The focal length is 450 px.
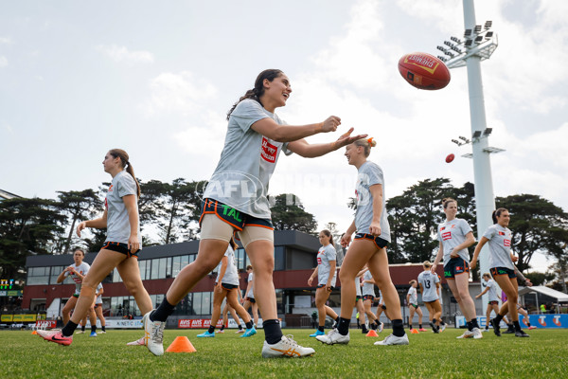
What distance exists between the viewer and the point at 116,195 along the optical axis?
18.0 ft

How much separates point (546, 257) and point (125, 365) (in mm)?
59067

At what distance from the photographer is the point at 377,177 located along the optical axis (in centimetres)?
563

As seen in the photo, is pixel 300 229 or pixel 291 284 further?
pixel 300 229

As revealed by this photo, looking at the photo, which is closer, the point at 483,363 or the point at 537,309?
the point at 483,363

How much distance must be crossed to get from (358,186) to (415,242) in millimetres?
50070

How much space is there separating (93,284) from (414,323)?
30736 mm

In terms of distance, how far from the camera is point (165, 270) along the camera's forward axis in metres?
48.5

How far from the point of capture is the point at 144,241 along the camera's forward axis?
67688 millimetres

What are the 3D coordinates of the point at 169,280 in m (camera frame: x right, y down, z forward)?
(-11.91, 9.54, 46.59)

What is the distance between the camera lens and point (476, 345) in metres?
5.30

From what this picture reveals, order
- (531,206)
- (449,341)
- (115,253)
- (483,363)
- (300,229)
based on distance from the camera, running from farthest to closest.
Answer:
(300,229)
(531,206)
(449,341)
(115,253)
(483,363)

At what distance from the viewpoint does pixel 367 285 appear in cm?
1422

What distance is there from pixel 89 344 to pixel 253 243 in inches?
155

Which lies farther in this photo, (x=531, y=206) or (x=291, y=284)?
(x=531, y=206)

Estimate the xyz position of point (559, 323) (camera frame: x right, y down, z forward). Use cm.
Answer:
(1202, 584, 1944)

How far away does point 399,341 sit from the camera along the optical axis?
531 cm

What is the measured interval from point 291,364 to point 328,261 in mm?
6471

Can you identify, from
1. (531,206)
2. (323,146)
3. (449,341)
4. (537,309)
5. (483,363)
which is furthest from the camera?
(531,206)

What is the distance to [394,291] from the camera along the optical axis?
5.48 metres

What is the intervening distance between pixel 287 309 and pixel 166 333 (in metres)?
29.1

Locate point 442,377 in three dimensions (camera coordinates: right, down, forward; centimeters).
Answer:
(87, 104, 246)

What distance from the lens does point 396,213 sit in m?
56.6
